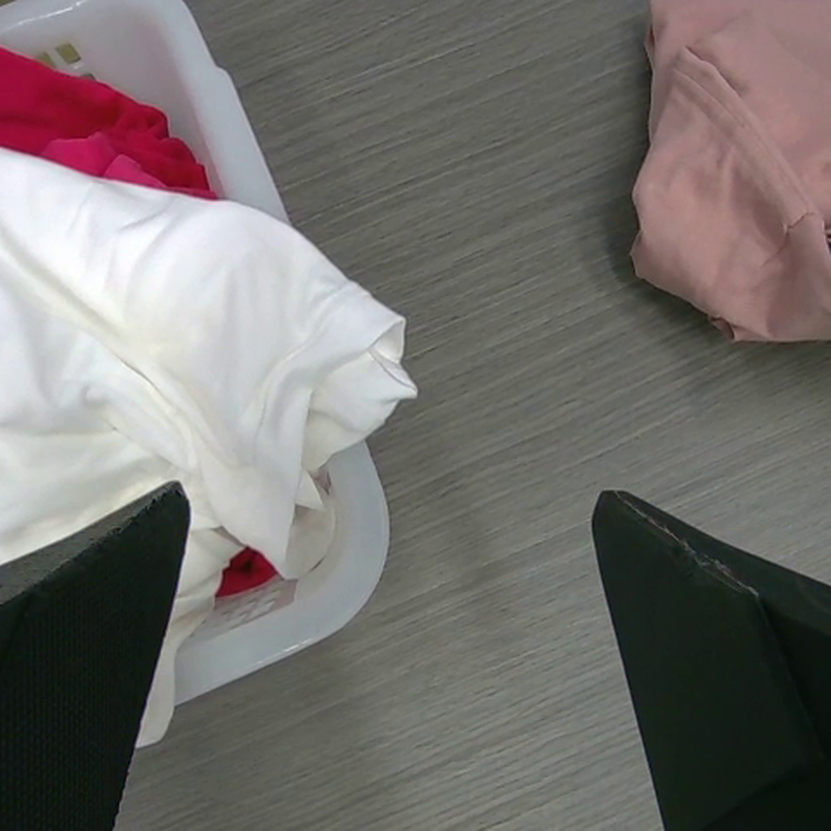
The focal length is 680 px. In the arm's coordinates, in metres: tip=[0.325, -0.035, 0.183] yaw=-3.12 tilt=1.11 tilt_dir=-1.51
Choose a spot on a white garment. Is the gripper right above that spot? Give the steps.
White garment: at (77, 341)
Going straight down, the gripper lands at: (433, 543)
Offset right in the image ~ -0.105 m
Offset up in the image ~ 0.057 m
Image right, in the arm's axes = (cos(yaw), sin(yaw)) = (cos(-3.12), sin(-3.12)) = (-1.000, -0.022)
Image up, in the arm's axes = (-sin(yaw), cos(yaw)) = (0.022, -1.000)
Move = offset right * image right + offset up * image up = -0.105 * (-1.000, -0.022) + 0.057 * (0.022, -1.000) = (0.106, -0.055) m
New position = tip + move = (0.325, -0.035) + (0.106, -0.055) = (0.431, -0.090) m
Length of the move = sqrt(0.106**2 + (-0.055)**2) = 0.119 m
Lined up (within 0.02 m)? 0.119 >= 0.02, so no
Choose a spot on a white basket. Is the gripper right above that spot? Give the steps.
White basket: at (142, 47)
Going straight down, the gripper lands at: (433, 543)
Offset right in the image ~ -0.108 m
Offset up in the image ~ 0.190 m
Image right, in the arm's axes = (cos(yaw), sin(yaw)) = (cos(-3.12), sin(-3.12)) = (-1.000, -0.022)
Image up, in the arm's axes = (-sin(yaw), cos(yaw)) = (0.022, -1.000)
Move = offset right * image right + offset up * image up = -0.108 * (-1.000, -0.022) + 0.190 * (0.022, -1.000) = (0.112, -0.188) m
New position = tip + move = (0.325, -0.035) + (0.112, -0.188) = (0.437, -0.223) m
Length of the move = sqrt(0.112**2 + (-0.188)**2) = 0.219 m
Lined up (within 0.02 m)? 0.219 >= 0.02, so no
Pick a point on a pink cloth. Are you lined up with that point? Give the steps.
Pink cloth: at (800, 208)
Going straight down, the gripper lands at: (433, 543)
Offset right in the image ~ 0.150 m
Offset up in the image ~ 0.124 m
Image right, in the arm's axes = (cos(yaw), sin(yaw)) = (cos(-3.12), sin(-3.12)) = (-1.000, -0.022)
Image up, in the arm's axes = (-sin(yaw), cos(yaw)) = (0.022, -1.000)
Move = offset right * image right + offset up * image up = 0.150 * (-1.000, -0.022) + 0.124 * (0.022, -1.000) = (-0.147, -0.127) m
New position = tip + move = (0.325, -0.035) + (-0.147, -0.127) = (0.178, -0.162) m
Length of the move = sqrt((-0.147)**2 + (-0.127)**2) = 0.194 m
Lined up (within 0.02 m)? 0.194 >= 0.02, so no
